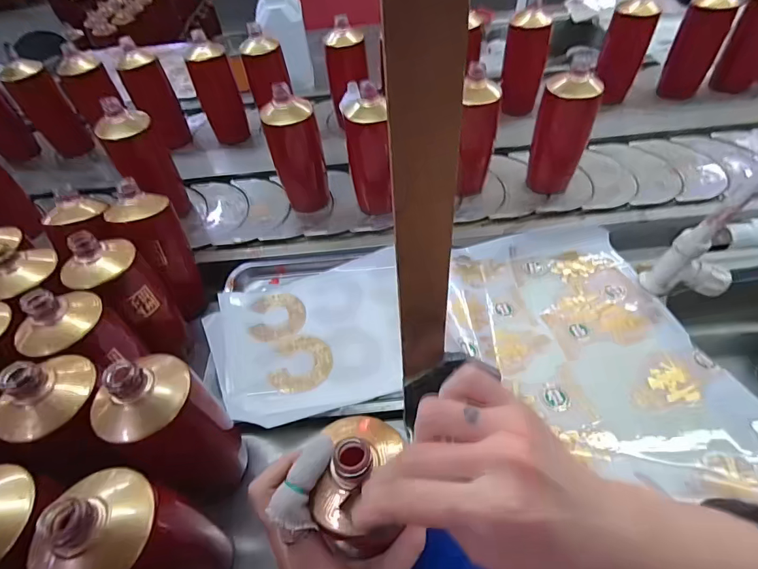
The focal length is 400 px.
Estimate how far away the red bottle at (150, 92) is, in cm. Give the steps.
Opposite edges: (123, 36), (179, 149)
Real size ≈ 26.2 cm
Apparent size = √((179 − 123)² + (149 − 36)²) = 126 px
Depth = focal length × real size / apparent size = 400 × 26.2 / 126 = 83.2 cm
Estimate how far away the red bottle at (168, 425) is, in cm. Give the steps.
Opposite edges: (112, 363), (230, 491)
Real size ≈ 16.0 cm
Apparent size = √((230 − 112)² + (491 − 363)²) = 174 px
Depth = focal length × real size / apparent size = 400 × 16.0 / 174 = 36.8 cm
